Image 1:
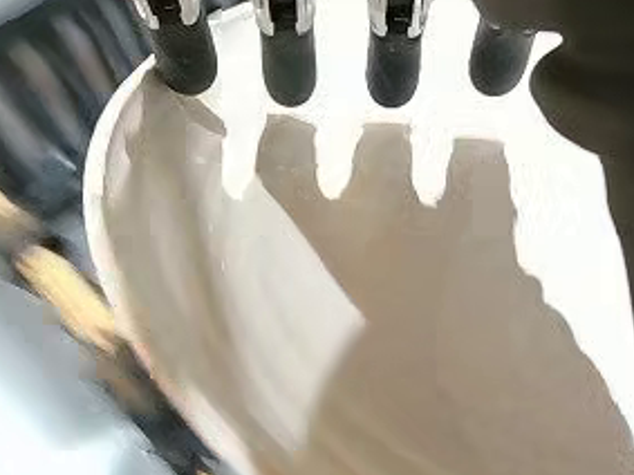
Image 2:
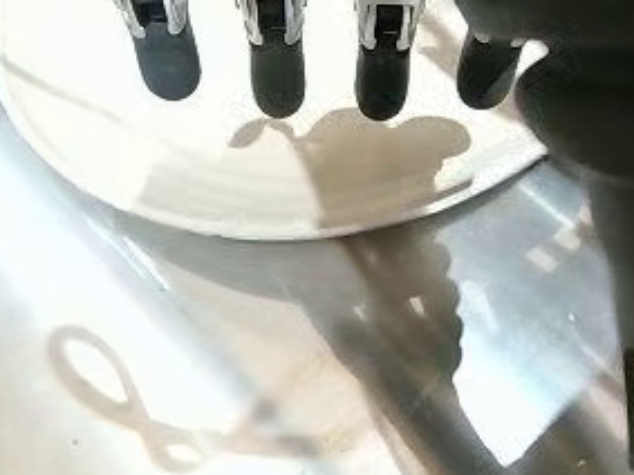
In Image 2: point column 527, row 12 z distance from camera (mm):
60
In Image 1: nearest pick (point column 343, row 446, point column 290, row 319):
point column 343, row 446
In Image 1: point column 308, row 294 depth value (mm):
159
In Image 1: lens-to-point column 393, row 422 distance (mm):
136
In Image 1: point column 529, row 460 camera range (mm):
129
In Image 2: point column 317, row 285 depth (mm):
179
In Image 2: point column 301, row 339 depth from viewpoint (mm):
173
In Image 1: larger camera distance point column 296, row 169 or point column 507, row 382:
point column 296, row 169
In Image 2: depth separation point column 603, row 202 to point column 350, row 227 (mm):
111
